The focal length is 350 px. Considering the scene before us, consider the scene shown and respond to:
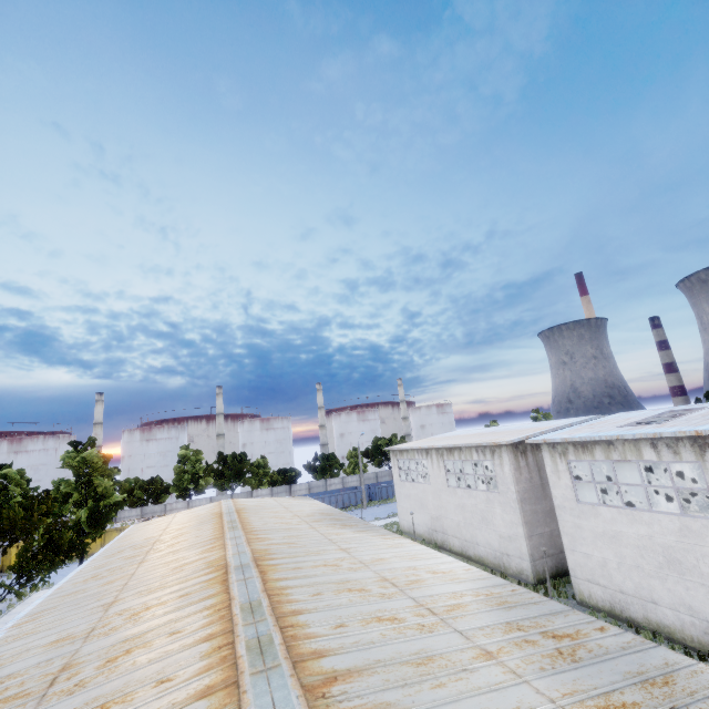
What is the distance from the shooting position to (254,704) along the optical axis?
486 cm

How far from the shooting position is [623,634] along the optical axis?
6.66 m

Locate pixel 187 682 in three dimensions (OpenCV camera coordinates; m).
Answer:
(-2.67, 5.25, 5.67)

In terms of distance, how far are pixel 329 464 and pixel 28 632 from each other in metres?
54.7

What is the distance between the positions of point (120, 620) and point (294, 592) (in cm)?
439

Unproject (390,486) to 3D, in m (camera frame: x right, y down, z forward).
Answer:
(5.49, 20.20, 54.09)

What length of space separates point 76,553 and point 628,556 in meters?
27.3

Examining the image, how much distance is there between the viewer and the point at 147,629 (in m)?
7.94

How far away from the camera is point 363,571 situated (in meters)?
10.4

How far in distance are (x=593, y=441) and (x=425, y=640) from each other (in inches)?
572

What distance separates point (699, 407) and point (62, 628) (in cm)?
2730

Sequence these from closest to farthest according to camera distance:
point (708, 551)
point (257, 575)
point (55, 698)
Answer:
point (55, 698)
point (257, 575)
point (708, 551)

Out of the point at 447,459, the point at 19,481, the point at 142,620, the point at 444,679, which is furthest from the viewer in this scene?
the point at 19,481

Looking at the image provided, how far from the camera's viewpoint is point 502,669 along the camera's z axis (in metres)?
5.55

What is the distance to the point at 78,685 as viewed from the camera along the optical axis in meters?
6.34

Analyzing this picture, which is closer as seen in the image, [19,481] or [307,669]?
[307,669]

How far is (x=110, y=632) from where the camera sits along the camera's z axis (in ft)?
27.2

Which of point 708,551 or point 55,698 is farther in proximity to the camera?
point 708,551

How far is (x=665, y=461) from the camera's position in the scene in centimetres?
1423

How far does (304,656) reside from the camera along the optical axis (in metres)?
5.92

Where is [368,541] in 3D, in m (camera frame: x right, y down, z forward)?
(0.55, 7.44, 14.12)

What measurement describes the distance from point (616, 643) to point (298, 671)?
5.63 m
